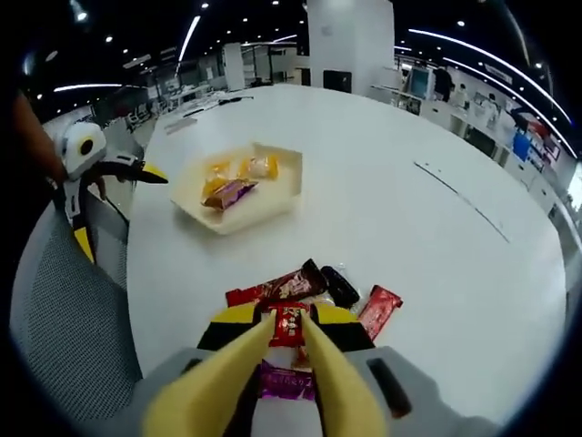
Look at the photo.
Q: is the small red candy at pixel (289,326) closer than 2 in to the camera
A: no
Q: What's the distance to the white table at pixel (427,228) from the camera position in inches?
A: approx. 9.0 in
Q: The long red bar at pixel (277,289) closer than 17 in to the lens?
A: yes
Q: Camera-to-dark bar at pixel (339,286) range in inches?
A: approx. 6.9 in
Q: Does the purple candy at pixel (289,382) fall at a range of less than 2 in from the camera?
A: no
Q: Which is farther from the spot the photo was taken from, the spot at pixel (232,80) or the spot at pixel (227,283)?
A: the spot at pixel (232,80)
